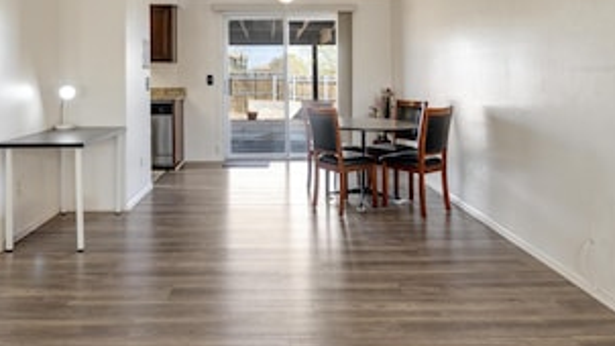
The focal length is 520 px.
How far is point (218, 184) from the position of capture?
5761 mm

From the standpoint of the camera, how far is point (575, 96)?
9.24 ft

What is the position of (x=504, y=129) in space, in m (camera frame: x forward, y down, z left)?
(3.77, -0.33, -1.37)

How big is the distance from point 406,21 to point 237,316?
5.11m

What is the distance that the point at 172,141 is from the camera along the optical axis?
6776 millimetres

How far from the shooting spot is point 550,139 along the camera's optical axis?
3.11 meters

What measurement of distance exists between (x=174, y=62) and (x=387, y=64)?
310 centimetres

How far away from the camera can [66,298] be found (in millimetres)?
2616

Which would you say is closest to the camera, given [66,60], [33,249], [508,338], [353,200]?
[508,338]

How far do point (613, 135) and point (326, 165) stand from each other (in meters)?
2.45

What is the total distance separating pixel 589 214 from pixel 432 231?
51.2 inches

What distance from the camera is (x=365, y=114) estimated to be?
7.83m

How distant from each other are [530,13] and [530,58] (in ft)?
0.90

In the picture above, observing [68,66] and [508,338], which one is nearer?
[508,338]

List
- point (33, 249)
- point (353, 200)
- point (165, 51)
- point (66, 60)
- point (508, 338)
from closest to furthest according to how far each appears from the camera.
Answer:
point (508, 338) → point (33, 249) → point (66, 60) → point (353, 200) → point (165, 51)

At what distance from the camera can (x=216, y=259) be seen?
3235 millimetres

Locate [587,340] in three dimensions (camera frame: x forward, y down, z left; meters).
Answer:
(2.32, 0.67, -1.14)

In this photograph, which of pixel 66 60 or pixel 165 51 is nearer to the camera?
pixel 66 60

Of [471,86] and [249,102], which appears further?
[249,102]

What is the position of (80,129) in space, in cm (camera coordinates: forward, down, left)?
(410, -36, 185)

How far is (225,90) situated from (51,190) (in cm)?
371

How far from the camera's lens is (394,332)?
7.66 feet

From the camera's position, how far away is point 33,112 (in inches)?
147
